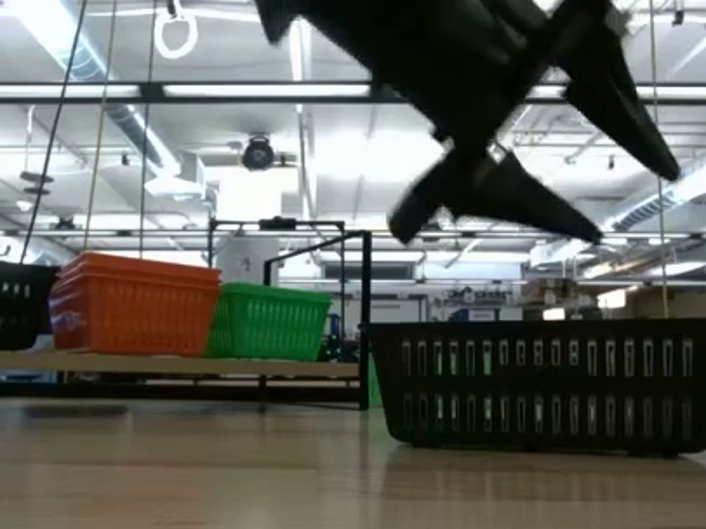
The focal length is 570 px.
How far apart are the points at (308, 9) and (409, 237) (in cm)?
13.1
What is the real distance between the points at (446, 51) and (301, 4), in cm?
8.2
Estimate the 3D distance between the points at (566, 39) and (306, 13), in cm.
12.8
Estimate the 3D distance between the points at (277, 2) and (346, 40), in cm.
3.9
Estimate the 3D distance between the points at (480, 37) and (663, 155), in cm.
9.8
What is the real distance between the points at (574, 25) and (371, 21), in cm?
9.0
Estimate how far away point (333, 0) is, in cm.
27.5
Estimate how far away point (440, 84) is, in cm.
27.0
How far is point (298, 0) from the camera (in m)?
0.29
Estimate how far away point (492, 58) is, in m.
0.25
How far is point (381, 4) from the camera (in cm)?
26.5
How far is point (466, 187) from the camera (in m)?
0.30
